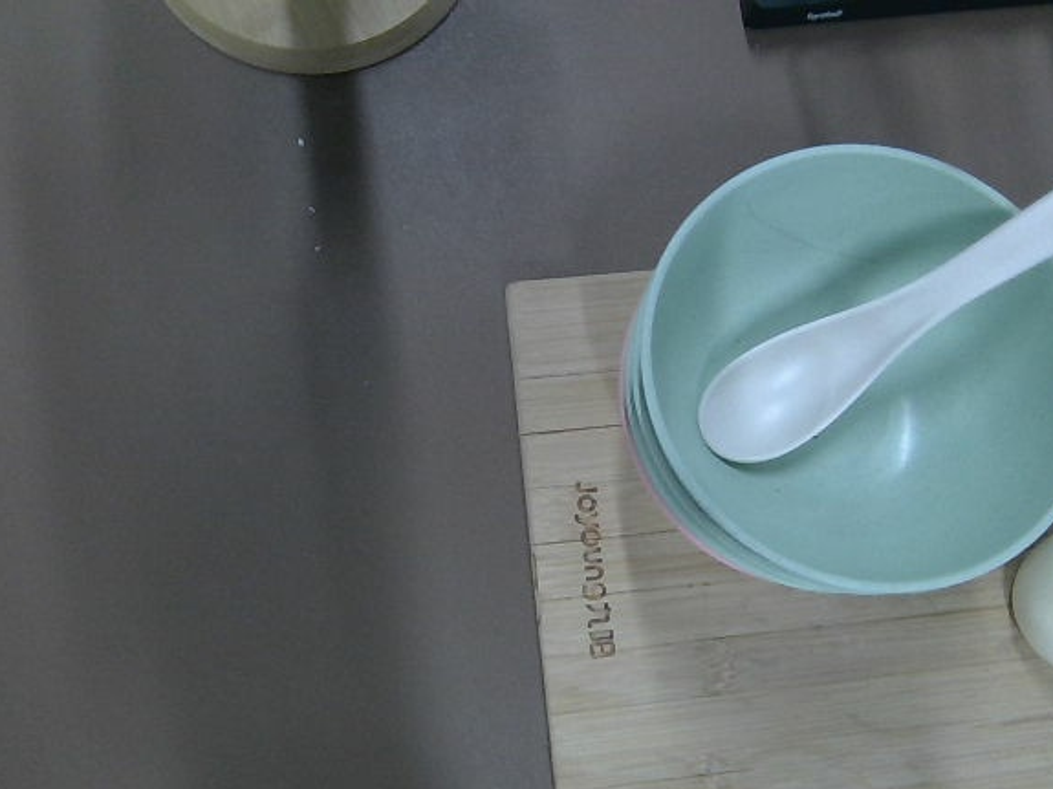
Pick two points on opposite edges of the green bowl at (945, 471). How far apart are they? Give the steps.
Physical size ≈ 13.4 cm
Opposite edges: (714, 194), (1024, 549)
Size in the image = √((1024 - 714)² + (549 - 194)²) = 471 px
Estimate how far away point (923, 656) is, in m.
0.348
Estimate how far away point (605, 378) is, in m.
0.347
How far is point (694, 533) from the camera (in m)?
0.273
